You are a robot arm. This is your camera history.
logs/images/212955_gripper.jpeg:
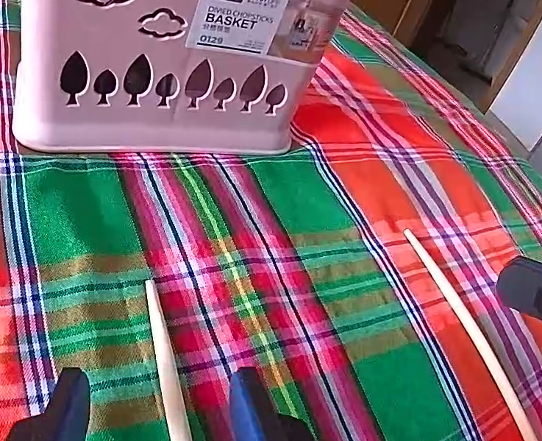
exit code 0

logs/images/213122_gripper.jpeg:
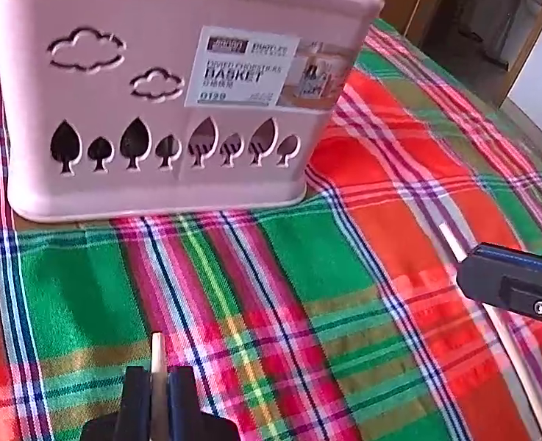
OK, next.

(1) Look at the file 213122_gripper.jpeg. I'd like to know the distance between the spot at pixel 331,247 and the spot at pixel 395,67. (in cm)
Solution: Approximately 27.4 cm.
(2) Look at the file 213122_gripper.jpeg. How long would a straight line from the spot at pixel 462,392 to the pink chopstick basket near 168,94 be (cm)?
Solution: Approximately 17.9 cm.
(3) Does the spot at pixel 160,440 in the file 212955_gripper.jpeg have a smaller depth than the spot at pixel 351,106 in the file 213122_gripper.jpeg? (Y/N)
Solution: Y.
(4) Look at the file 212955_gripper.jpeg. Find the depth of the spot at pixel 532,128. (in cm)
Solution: Approximately 249.6 cm.
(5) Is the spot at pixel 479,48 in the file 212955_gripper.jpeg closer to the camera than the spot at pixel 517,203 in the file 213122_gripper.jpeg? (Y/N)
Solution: N.
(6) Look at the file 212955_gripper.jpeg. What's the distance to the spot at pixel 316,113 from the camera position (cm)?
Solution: Approximately 28.8 cm.
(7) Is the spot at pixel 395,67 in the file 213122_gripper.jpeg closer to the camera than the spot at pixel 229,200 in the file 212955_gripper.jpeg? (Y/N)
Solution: N.
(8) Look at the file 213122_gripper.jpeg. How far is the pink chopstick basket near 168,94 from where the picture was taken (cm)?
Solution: Approximately 16.2 cm.
